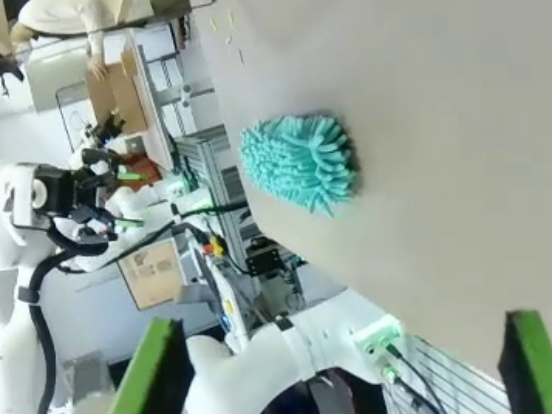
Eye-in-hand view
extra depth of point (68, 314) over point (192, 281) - 183.4 cm
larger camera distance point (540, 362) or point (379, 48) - Point (379, 48)
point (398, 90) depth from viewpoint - 43.5 cm
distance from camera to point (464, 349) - 47.7 cm
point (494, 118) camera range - 33.5 cm
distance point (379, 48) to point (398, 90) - 3.8 cm
